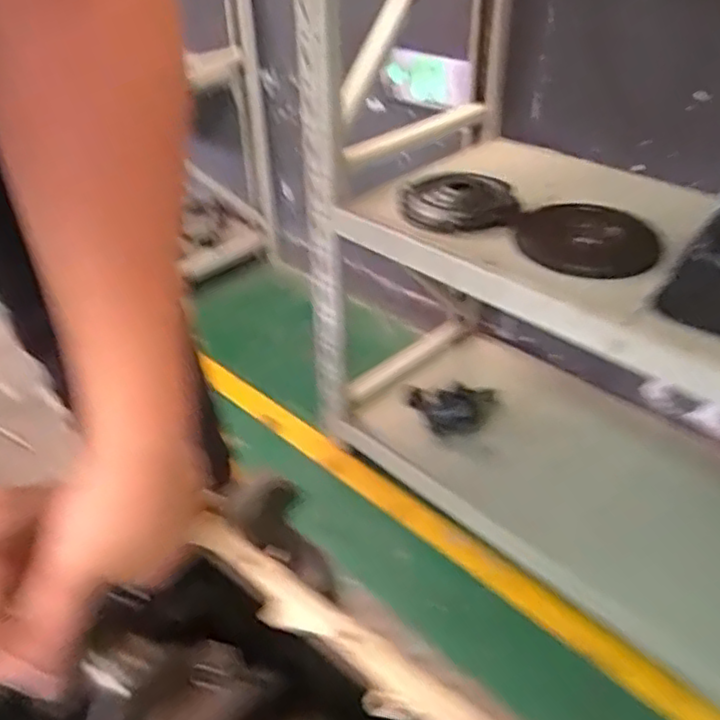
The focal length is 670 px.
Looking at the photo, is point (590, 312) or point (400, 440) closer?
point (590, 312)

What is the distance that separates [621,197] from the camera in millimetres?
1577

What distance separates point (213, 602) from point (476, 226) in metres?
1.02

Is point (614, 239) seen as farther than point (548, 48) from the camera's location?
No

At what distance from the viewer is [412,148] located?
200.3 centimetres

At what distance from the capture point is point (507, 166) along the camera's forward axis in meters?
1.74

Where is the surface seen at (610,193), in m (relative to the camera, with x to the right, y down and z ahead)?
(0.595, -0.396, 1.595)

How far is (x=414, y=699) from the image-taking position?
1.290 feet

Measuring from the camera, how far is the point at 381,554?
5.654 feet

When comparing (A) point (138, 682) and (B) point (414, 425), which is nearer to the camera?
(A) point (138, 682)

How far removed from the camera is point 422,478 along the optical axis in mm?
1750

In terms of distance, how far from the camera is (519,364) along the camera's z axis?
212.9cm

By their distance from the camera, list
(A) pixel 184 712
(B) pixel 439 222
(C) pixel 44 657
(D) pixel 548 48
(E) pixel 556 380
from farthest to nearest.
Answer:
(E) pixel 556 380, (D) pixel 548 48, (B) pixel 439 222, (A) pixel 184 712, (C) pixel 44 657

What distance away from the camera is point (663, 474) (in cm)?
181.6

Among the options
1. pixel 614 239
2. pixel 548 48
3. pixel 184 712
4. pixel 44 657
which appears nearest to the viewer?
pixel 44 657

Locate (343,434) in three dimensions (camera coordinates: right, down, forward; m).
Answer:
(-0.046, 0.210, 1.888)

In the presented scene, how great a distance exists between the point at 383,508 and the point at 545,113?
3.553 feet

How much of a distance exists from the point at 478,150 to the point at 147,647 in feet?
5.27

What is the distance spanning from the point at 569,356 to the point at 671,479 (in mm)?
450

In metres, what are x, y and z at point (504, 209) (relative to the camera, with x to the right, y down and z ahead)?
(0.296, -0.308, 1.375)

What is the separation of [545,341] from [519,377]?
0.14 m

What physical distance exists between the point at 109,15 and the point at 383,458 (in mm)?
1604

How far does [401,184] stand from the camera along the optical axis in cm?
146.2
